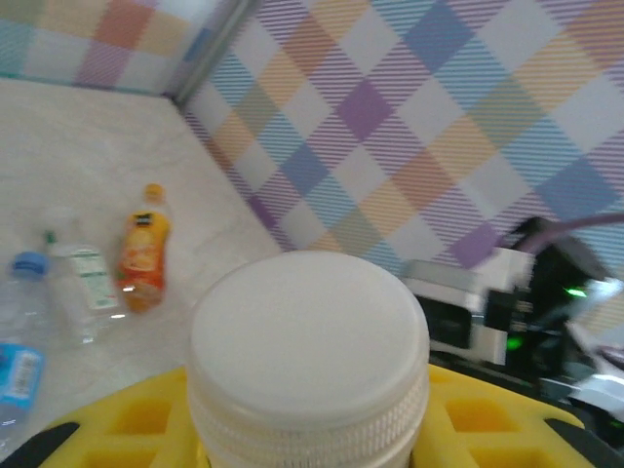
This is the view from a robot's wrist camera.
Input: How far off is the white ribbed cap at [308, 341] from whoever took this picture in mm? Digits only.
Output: 59
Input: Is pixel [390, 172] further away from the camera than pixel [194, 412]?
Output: yes
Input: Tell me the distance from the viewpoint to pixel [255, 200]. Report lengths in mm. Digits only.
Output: 896
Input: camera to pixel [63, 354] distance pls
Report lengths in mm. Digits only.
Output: 402
